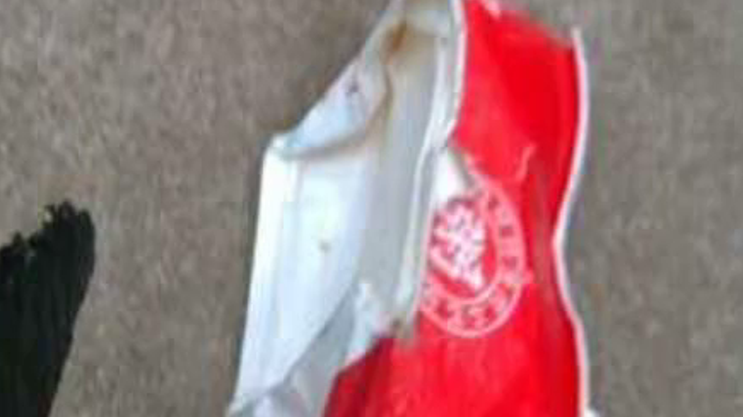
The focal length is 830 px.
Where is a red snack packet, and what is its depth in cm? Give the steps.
Pixel: (436, 364)
Opposite edges: (241, 346), (585, 360)
Span in the image = √((585 − 241)² + (360 − 346)²) = 344 px
Real span ≈ 9.5 cm
Distance from the camera = focal length × real span ÷ span in the image = 830 × 9.5 ÷ 344 = 22.9 cm
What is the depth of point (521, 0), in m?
0.295
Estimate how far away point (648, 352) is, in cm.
26.5
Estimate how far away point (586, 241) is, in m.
0.272
